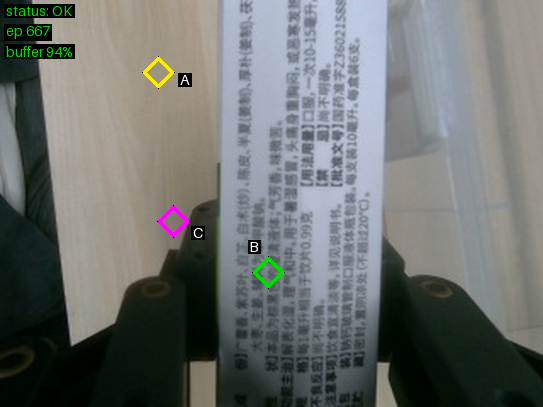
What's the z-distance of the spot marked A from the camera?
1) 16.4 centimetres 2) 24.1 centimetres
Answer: 2
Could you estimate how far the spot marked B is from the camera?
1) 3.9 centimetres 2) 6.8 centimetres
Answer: 2
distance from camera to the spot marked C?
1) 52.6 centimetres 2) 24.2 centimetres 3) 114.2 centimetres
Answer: 2
